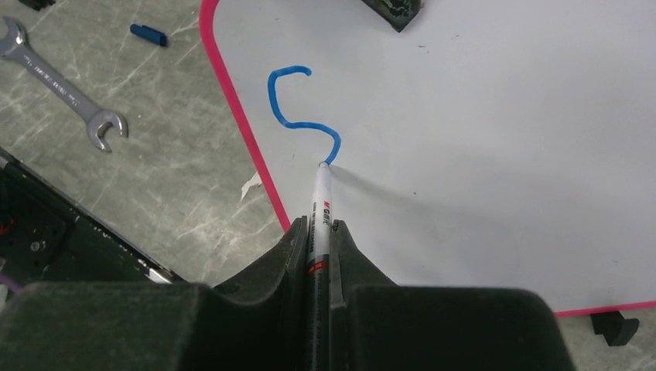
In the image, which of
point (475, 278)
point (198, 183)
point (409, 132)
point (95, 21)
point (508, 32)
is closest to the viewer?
point (508, 32)

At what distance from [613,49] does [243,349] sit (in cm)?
19.0

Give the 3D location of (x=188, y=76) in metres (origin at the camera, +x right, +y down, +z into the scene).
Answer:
(-0.155, -0.115, 0.356)

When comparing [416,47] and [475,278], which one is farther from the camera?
[475,278]

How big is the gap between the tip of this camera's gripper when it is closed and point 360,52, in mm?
80

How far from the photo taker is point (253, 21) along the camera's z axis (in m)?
0.144

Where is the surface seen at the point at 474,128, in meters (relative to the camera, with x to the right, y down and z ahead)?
(0.073, -0.029, 0.173)

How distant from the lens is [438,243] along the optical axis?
223 millimetres

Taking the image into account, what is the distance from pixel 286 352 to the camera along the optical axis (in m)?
0.063

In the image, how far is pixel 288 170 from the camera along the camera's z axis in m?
0.192

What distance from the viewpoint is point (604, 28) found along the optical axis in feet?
0.470

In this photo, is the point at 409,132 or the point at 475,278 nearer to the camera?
the point at 409,132

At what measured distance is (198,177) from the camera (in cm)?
34.7

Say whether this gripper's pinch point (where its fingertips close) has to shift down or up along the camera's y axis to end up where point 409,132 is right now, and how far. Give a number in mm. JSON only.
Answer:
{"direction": "up", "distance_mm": 46}

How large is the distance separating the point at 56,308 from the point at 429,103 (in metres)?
0.162

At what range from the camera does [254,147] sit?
18.4 centimetres

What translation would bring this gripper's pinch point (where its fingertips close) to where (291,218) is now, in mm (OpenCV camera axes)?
(-21, 3, 64)

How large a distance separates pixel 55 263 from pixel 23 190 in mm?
90

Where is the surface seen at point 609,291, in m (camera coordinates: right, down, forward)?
(0.205, 0.079, 0.246)

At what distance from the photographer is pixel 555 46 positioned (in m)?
0.149

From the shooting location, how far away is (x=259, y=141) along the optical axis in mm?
182

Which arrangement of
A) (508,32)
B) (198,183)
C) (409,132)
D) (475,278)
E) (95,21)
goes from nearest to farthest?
(508,32) → (409,132) → (475,278) → (198,183) → (95,21)

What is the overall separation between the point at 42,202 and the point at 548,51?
1.567 ft

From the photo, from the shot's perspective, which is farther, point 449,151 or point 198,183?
point 198,183

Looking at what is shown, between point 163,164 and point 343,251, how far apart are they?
0.317 m

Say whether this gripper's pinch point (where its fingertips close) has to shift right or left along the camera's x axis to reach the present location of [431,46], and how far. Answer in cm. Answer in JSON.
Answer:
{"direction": "right", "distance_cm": 4.9}

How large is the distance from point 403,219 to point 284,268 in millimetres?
138
